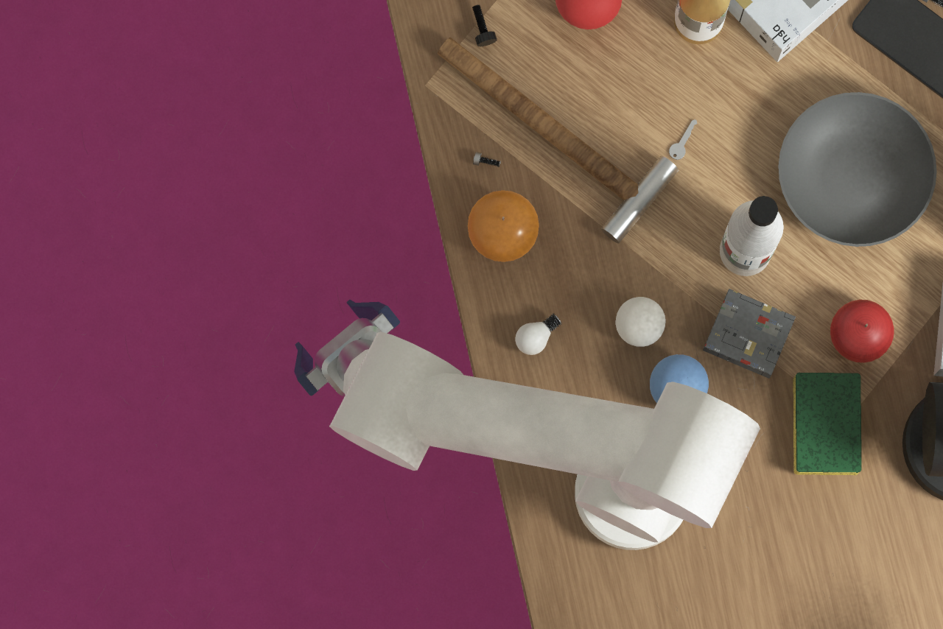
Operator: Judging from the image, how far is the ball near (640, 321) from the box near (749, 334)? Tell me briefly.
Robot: That's roughly 0.13 m.
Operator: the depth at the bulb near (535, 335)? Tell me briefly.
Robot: I'd estimate 3.26 m.
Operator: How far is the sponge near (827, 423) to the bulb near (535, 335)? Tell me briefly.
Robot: roughly 0.34 m
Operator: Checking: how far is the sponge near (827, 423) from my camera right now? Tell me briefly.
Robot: Estimated at 3.24 m.
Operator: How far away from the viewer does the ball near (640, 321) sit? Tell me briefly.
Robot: That's 3.24 m.
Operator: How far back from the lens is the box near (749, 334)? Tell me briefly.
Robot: Roughly 3.26 m.
